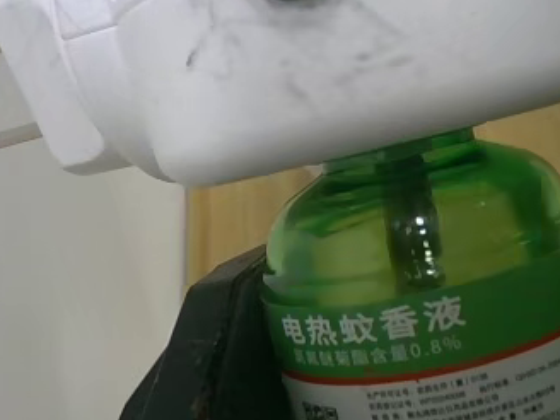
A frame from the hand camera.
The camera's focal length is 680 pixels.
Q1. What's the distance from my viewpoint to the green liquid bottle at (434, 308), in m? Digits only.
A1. 0.069

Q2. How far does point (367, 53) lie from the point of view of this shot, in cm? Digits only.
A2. 6.0

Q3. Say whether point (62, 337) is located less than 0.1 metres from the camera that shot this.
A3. No

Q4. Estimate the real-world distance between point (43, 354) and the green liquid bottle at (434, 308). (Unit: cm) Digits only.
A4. 20.4

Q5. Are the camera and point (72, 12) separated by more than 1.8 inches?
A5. Yes

